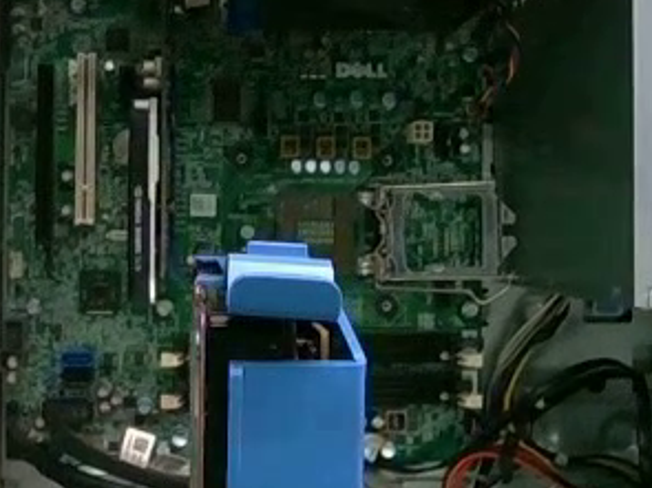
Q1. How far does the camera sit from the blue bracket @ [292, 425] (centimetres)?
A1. 12.6 centimetres

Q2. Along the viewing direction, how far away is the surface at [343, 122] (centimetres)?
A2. 45.3 centimetres

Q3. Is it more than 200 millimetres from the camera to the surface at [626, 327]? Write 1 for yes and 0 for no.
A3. 1

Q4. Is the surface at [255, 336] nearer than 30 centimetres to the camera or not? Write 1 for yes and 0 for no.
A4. 1

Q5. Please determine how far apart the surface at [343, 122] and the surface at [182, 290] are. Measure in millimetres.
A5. 119 millimetres

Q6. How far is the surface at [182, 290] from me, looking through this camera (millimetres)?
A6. 441 millimetres

